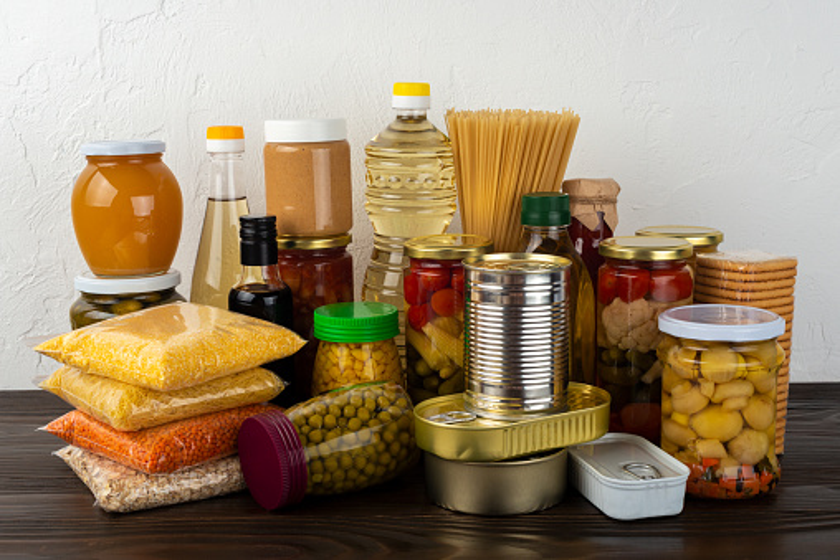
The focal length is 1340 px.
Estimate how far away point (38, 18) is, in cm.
123.1
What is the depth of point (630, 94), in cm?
125.1
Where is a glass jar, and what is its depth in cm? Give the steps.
Position in the image: (635, 324)
Endpoints: (625, 431), (645, 238)
Apparent span = √((645 - 625)² + (431 - 238)²) = 194 px
True span ≈ 14.9 cm
Distance = focal length · true span / apparent span = 1340 · 14.9 / 194 = 102.9 cm
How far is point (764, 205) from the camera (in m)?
1.271
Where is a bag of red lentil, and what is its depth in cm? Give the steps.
Position in the image: (159, 438)
Endpoints: (43, 428), (276, 407)
Apparent span = √((276 - 43)² + (428 - 407)²) = 234 px
True span ≈ 17.3 cm
Distance = focal length · true span / apparent span = 1340 · 17.3 / 234 = 99.1 cm
